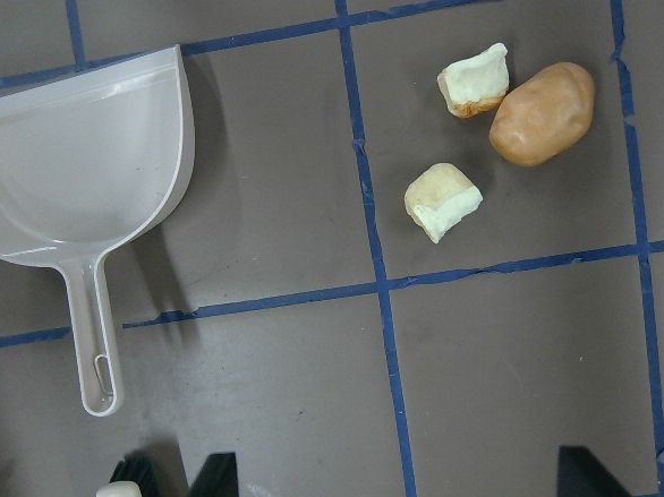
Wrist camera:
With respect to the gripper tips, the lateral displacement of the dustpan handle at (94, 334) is 22.4 centimeters to the left.
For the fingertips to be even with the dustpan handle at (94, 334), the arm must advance 26.6 centimeters.
